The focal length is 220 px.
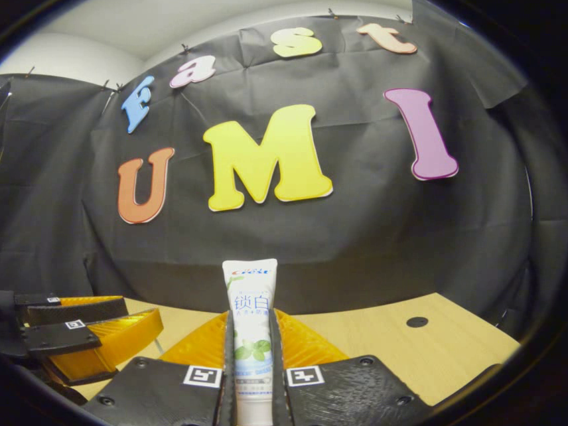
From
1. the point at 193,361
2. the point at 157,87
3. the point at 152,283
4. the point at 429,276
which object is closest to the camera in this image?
the point at 193,361

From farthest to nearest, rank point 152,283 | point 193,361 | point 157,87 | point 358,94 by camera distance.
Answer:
point 157,87
point 152,283
point 358,94
point 193,361

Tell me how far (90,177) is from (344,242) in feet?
3.935

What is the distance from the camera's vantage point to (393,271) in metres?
0.464

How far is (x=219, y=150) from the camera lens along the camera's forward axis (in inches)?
23.80

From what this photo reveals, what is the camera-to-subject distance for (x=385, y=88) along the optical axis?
481 millimetres

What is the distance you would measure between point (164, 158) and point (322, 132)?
0.558 metres

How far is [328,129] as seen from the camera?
0.525 metres

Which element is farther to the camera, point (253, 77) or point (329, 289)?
point (253, 77)

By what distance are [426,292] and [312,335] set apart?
546 millimetres

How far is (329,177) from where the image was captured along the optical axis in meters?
0.514

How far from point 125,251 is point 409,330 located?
3.138 feet

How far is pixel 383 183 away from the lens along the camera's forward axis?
18.22 inches

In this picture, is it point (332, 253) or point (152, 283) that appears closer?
point (332, 253)

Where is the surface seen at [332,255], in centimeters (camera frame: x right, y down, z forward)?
(11.9, 11.5, 49.6)

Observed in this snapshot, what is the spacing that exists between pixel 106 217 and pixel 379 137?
1.079 metres

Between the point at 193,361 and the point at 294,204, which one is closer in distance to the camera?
the point at 193,361

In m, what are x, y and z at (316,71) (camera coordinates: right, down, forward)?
(0.133, -0.543, 0.568)

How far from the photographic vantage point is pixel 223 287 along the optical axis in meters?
0.552

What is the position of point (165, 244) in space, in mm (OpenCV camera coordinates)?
(-383, 118, 612)

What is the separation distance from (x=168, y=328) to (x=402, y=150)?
31.20 inches

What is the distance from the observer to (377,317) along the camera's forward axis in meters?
0.419

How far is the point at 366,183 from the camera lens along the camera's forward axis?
0.480m
